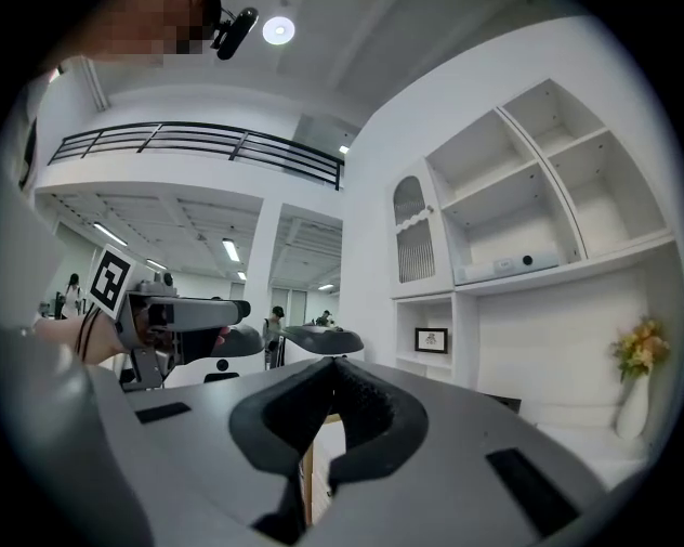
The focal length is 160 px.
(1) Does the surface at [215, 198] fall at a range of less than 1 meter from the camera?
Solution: No.
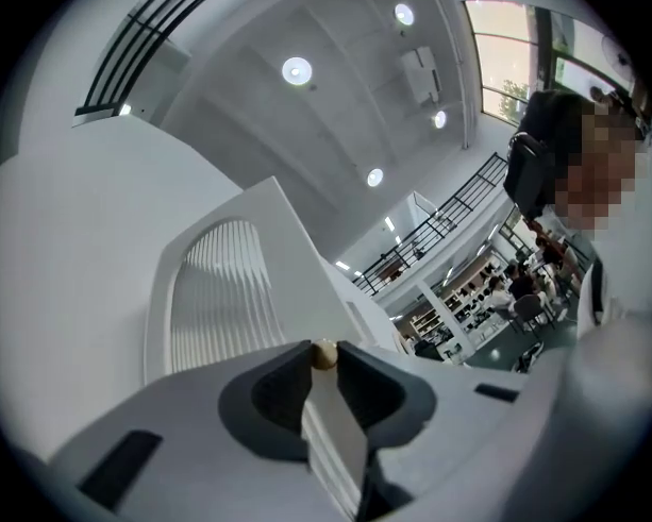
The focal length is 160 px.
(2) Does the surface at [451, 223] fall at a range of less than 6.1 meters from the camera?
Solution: Yes.
